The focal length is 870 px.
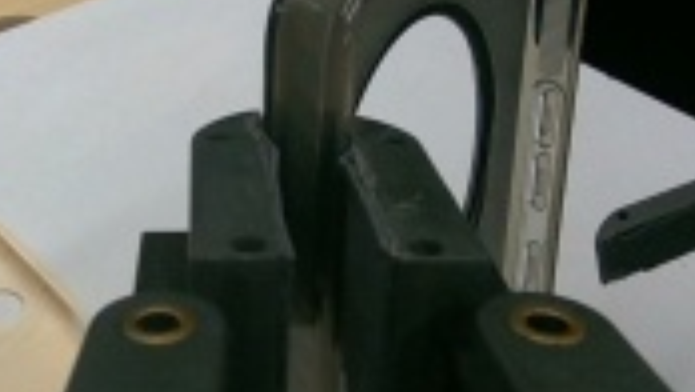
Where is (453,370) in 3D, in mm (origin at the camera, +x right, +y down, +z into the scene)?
(9, 16, 82)

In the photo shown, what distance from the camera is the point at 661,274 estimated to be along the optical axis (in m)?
0.43

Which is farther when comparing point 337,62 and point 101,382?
point 337,62

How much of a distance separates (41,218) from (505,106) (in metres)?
0.26

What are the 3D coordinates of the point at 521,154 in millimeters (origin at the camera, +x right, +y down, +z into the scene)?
(30, -8, 161)

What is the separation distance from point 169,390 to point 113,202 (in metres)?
0.32

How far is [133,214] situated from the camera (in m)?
0.37

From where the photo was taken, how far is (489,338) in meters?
0.07

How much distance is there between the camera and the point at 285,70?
0.345ft

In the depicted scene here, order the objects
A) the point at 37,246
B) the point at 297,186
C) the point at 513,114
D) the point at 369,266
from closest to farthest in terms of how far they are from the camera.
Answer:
the point at 369,266 < the point at 297,186 < the point at 513,114 < the point at 37,246

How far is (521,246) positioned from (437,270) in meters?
0.09

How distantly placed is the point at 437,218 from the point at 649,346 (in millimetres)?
331

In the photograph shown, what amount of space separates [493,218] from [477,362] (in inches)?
3.58

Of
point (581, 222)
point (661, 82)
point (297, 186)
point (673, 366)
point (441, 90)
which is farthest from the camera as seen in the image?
point (661, 82)

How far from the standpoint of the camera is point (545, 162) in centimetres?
16.6

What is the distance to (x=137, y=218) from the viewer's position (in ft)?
1.21

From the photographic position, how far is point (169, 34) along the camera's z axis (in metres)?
0.48

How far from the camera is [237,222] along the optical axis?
0.276ft

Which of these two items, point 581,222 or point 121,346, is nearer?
point 121,346

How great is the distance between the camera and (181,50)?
473mm

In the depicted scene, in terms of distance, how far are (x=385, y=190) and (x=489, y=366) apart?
0.081ft

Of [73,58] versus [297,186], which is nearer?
[297,186]

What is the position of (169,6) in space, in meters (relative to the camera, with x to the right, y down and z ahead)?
(-0.107, -0.114, 0.506)
